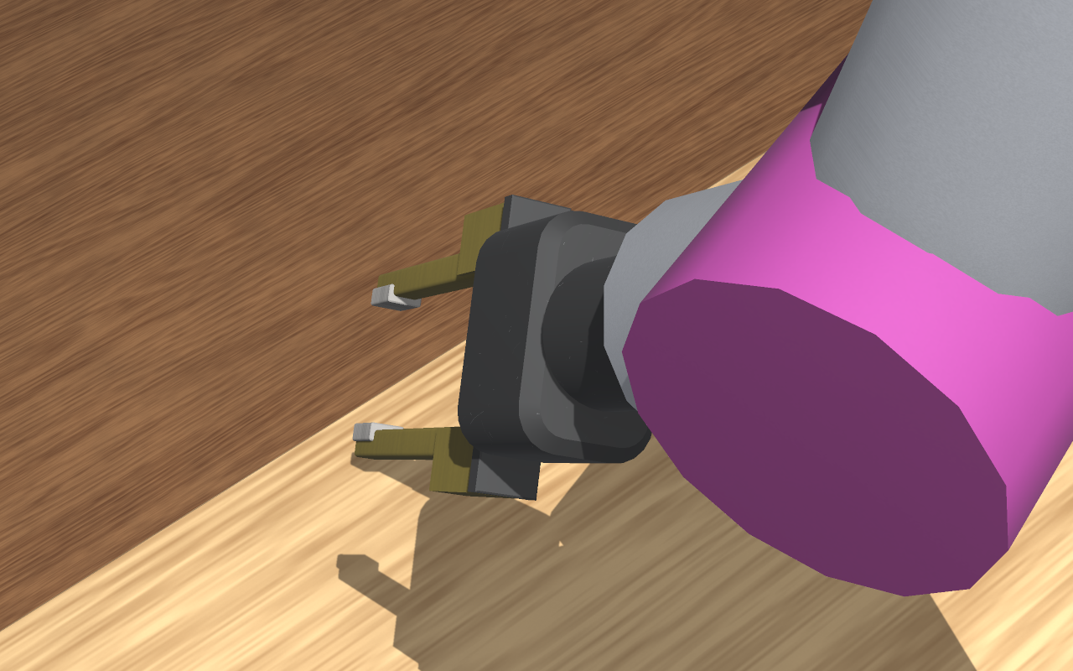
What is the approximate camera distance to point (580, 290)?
0.398 metres

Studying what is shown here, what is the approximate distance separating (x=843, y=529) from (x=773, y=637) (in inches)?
17.79

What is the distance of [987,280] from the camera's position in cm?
26.9

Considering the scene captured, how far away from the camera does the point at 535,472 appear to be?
0.463m

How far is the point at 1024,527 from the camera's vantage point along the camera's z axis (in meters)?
0.772

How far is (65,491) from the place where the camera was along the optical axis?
1.612 metres

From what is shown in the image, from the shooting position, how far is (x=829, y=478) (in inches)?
11.65

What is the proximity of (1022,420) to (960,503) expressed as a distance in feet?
0.062

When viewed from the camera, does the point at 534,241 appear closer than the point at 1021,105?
No

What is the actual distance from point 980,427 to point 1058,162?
0.148 feet

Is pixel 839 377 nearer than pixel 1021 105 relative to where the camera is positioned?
No

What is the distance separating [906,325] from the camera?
0.858 feet

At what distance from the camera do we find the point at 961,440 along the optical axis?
0.265 meters

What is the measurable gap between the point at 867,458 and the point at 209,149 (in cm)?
171.2

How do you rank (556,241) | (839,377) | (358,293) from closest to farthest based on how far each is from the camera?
(839,377) < (556,241) < (358,293)

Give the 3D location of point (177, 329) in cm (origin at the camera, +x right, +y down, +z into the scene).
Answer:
(-39.6, -0.7, 174.0)

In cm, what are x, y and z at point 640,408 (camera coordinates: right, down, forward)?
(2.1, 1.5, 31.9)

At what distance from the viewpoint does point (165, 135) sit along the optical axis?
1.935m

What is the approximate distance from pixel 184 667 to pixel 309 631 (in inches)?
2.38

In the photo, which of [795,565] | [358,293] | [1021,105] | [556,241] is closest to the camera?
[1021,105]

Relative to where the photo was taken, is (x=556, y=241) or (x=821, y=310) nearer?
(x=821, y=310)

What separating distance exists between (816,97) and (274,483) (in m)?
0.539

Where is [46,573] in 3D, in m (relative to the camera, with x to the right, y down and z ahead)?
(-0.482, 0.234, 1.553)
